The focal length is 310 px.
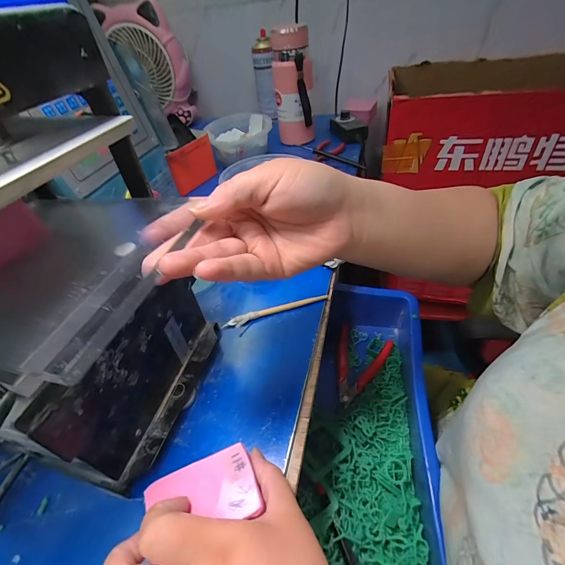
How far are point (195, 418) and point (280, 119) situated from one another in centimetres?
60.6

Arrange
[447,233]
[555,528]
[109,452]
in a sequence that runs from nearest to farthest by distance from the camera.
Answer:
1. [555,528]
2. [109,452]
3. [447,233]

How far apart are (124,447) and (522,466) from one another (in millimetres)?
255

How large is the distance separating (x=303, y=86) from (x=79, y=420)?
64.6cm

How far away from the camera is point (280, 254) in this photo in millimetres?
205

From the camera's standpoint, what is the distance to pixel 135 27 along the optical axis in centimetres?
69.5

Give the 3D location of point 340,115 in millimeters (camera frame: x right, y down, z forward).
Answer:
(128, -366, 685)

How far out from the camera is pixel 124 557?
17.1cm

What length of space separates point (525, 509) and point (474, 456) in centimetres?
3.4

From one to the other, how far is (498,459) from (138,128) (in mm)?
498

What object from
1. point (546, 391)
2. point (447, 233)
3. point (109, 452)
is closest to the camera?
point (546, 391)

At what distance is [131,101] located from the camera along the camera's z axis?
0.401 m

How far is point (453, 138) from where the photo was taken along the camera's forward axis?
1.792 feet

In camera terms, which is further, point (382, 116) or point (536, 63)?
point (382, 116)

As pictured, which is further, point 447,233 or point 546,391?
point 447,233

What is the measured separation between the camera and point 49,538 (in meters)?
0.221

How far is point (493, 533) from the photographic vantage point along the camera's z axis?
16.4cm

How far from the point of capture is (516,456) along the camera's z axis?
17.6 centimetres

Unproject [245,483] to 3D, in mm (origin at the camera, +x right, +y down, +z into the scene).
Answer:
(-25, 133, 207)

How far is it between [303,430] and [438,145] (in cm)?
54.6

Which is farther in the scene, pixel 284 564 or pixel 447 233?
pixel 447 233

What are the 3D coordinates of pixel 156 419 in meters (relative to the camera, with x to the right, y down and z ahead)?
(-0.103, 0.112, 0.256)

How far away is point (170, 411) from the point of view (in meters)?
0.261
